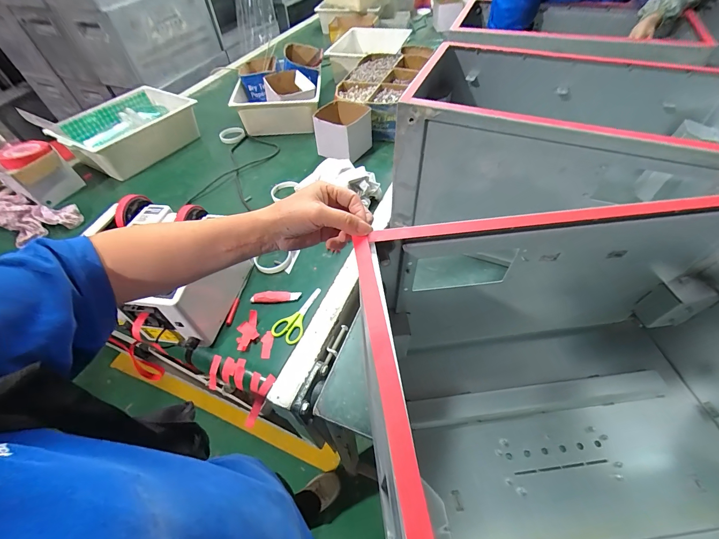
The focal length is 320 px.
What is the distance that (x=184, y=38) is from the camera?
2.076m

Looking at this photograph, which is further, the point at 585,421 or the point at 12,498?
the point at 585,421

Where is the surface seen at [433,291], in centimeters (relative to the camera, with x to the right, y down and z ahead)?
(10.0, 2.9, 43.1)

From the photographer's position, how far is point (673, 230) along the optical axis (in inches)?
15.22

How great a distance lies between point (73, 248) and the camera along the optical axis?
28.8 cm

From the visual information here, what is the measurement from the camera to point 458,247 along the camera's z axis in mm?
372

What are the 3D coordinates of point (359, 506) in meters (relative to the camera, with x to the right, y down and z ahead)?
(0.001, 0.785, 1.056)

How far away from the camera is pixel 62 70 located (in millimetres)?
1656

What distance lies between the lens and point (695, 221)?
0.379 meters

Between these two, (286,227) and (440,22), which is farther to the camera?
(440,22)

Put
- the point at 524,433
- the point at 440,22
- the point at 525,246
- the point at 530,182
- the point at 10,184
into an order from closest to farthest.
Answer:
the point at 525,246
the point at 524,433
the point at 530,182
the point at 10,184
the point at 440,22

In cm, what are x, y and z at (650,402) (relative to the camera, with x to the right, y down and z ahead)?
(47.2, 21.5, 51.7)

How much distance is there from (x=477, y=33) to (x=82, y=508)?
39.93 inches

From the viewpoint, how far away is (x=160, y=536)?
186 mm

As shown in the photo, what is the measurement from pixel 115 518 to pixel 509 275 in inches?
17.04

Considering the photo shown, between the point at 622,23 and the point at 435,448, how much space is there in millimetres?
1248

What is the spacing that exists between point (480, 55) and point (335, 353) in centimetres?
72.8

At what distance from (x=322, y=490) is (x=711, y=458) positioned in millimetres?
964

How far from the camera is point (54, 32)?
1.527 metres

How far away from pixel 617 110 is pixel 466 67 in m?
0.328

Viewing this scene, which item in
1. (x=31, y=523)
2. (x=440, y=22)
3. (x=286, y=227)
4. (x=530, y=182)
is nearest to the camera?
(x=31, y=523)

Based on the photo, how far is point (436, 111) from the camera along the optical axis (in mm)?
527

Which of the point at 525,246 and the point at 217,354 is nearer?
the point at 525,246
